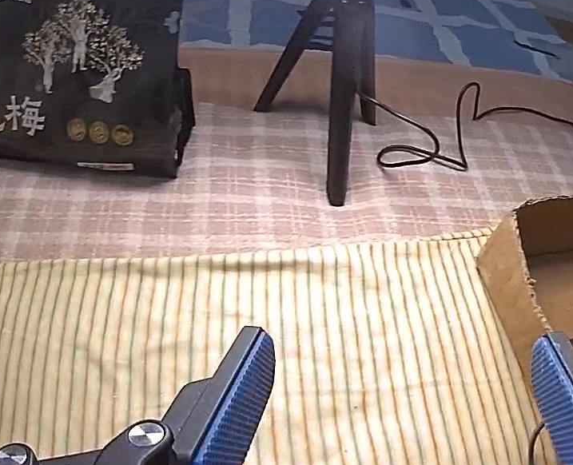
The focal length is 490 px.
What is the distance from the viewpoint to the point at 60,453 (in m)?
0.240

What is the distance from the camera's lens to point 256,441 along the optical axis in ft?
0.850

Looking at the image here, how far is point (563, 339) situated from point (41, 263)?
0.318m

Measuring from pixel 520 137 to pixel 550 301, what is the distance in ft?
0.695

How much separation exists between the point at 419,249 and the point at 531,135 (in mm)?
226

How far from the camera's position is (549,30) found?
718 mm

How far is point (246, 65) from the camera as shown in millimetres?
485

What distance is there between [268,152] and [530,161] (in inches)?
10.05

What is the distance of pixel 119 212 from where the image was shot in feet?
1.150

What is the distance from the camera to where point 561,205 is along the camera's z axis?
317 millimetres

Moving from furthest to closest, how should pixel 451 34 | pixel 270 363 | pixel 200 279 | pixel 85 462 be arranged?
1. pixel 451 34
2. pixel 200 279
3. pixel 270 363
4. pixel 85 462

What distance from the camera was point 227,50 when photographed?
49.7 cm

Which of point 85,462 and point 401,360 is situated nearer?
point 85,462

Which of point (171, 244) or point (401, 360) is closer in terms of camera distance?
point (401, 360)

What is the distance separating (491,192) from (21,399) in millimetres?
399

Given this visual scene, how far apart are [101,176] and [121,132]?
0.050 metres

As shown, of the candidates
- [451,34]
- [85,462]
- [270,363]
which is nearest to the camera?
[85,462]

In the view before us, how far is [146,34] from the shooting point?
30.3 centimetres

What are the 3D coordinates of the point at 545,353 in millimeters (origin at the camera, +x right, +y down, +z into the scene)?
(58, 29, 99)

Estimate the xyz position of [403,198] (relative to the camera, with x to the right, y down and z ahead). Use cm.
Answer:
(9.4, -2.8, 39.1)

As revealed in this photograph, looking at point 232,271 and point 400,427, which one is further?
point 232,271

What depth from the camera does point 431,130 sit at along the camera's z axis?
45.3 cm

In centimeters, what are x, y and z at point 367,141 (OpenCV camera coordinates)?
(7.1, -8.2, 43.4)
